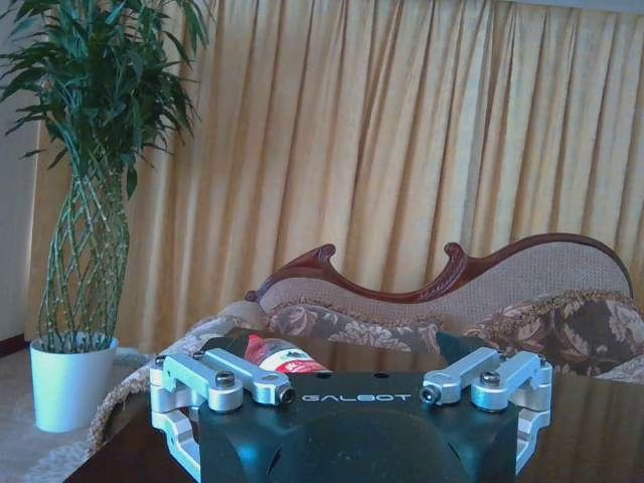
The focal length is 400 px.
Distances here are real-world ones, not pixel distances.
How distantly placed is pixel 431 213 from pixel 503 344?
0.965m

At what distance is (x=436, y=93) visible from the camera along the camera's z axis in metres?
2.250

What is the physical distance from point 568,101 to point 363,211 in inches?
52.24

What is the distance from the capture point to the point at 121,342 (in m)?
2.358

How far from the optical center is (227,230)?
234.4 cm

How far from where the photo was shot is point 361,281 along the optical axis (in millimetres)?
2322

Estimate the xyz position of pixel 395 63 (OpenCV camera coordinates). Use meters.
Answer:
(0.415, -1.049, 2.259)

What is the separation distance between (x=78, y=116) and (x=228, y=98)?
0.915 m

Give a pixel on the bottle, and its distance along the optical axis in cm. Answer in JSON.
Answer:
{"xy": [287, 356], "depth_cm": 35.5}

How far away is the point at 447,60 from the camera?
7.333ft

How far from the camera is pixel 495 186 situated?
228.4cm

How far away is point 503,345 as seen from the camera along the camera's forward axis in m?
1.468

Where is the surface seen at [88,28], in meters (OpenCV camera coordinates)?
(-0.908, -0.843, 1.517)

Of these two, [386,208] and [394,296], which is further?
[386,208]

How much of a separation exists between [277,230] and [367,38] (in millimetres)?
1211

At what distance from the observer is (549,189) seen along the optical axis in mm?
2275

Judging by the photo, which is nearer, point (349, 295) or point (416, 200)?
point (349, 295)
